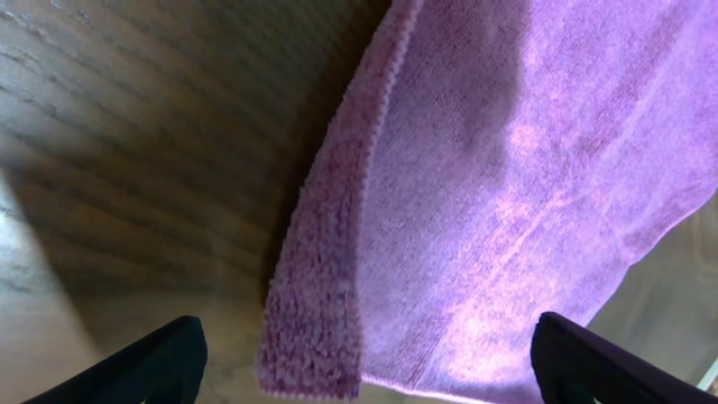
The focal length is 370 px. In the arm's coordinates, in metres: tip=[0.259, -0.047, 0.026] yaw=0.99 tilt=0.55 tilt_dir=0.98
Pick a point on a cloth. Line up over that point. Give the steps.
Cloth: at (517, 161)
Spot straight below the gripper: (358, 331)
Offset right in the picture ≈ 0.102 m
Offset up in the picture ≈ 0.019 m
Picture right, in the arm's axes = (cos(yaw), sin(yaw)) = (cos(0.99), sin(0.99)) = (0.549, 0.836)
Picture up, in the arm's axes = (-sin(yaw), cos(yaw)) = (-0.836, 0.549)
Move = offset right × picture right + offset up × picture up = 0.102 × (0.549, 0.836) + 0.019 × (-0.836, 0.549) = (0.040, 0.096) m
Goal = tip + move = (0.259, -0.047) + (0.040, 0.096) = (0.299, 0.049) m
Length of the move = √(0.040² + 0.096²) = 0.104 m
Already lined up (within 0.02 m)? 0.104 ≥ 0.02, so no
